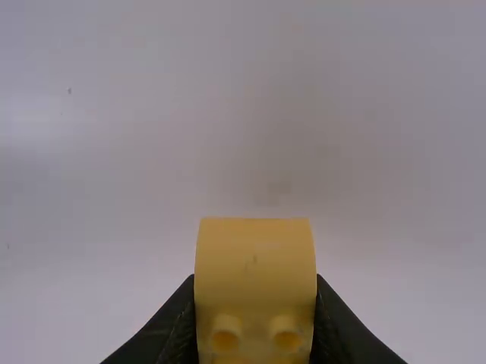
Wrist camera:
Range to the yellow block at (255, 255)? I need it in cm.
8.0
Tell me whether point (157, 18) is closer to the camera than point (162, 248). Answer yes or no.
Yes
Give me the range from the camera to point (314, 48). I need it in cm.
12.7
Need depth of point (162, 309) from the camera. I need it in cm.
6.9
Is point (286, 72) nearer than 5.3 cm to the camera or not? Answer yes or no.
No
